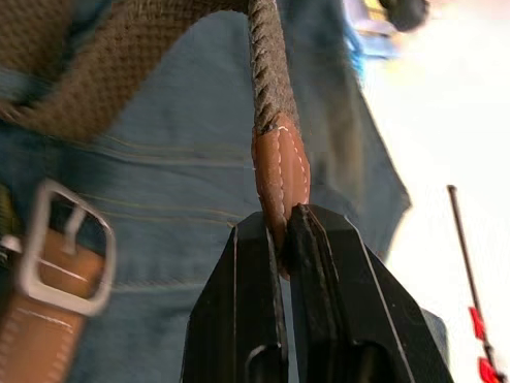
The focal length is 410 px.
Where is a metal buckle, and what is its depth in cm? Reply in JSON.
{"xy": [29, 284], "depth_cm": 14.4}
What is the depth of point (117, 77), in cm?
15.9
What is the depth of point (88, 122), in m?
0.17
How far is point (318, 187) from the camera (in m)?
0.33
